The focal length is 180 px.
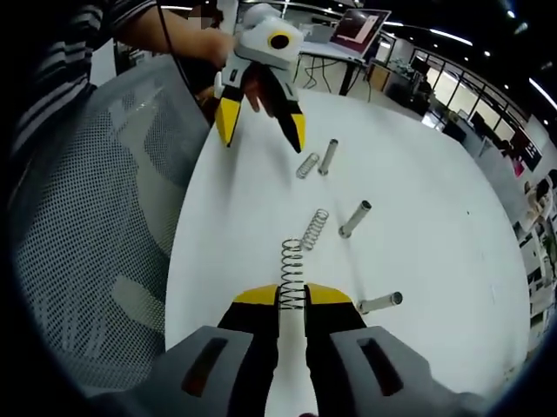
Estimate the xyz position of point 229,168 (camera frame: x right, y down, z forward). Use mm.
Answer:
(-81, -54, 253)

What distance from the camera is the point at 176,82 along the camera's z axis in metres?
0.213

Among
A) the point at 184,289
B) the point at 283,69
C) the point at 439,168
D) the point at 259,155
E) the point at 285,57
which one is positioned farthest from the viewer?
the point at 439,168

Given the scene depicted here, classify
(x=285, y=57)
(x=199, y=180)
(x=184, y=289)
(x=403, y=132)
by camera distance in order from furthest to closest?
(x=403, y=132) > (x=199, y=180) > (x=285, y=57) > (x=184, y=289)

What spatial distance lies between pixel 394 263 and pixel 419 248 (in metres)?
0.060

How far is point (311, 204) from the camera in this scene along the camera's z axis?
0.762ft

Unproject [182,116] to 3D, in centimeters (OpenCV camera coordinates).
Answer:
(-17.0, -14.7, 24.3)

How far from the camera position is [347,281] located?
0.176 m

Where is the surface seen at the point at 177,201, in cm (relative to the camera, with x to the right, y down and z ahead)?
(-14.9, -0.5, 22.2)

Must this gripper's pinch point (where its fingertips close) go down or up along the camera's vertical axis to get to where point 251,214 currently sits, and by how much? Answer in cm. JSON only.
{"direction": "up", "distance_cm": 5.2}

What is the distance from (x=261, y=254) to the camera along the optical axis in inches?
7.22

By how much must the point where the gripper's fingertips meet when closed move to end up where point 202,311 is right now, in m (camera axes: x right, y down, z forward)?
(-0.082, 0.036, 0.013)

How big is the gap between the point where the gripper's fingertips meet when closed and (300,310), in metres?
0.047

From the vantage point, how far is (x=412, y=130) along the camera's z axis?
503 millimetres

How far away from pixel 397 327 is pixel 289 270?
0.144m

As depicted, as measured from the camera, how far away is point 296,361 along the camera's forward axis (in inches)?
4.77

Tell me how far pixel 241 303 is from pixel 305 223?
14.3 centimetres

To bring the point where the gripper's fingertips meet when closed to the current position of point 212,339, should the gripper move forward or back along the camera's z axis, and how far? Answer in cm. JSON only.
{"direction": "back", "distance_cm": 7.7}

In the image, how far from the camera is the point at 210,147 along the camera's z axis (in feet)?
0.912

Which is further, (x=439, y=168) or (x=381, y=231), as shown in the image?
(x=439, y=168)

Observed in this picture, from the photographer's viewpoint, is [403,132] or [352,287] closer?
[352,287]

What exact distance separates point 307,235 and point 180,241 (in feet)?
0.466

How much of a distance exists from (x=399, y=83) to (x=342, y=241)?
17.097 feet

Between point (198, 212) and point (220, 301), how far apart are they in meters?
0.107

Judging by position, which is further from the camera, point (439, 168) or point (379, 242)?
point (439, 168)

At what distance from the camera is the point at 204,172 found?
0.795ft

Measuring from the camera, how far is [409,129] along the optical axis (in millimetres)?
501
